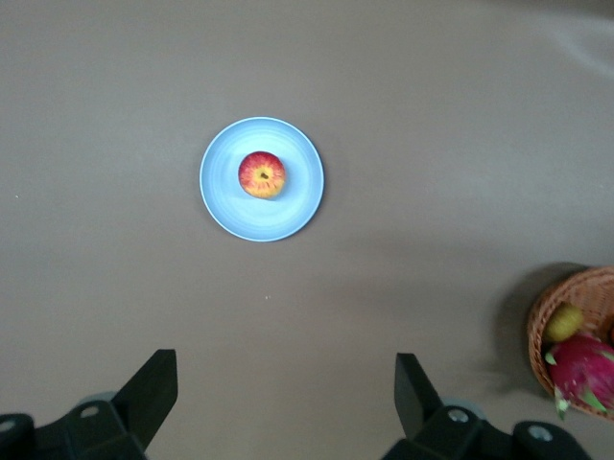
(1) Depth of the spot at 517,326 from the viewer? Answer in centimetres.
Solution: 65.8
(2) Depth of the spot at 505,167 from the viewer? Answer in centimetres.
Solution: 62.5
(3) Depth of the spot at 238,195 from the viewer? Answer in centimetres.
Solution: 61.5
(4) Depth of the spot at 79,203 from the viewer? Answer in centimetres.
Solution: 62.3
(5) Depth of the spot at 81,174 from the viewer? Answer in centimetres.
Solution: 61.7
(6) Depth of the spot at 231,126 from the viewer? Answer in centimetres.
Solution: 59.0
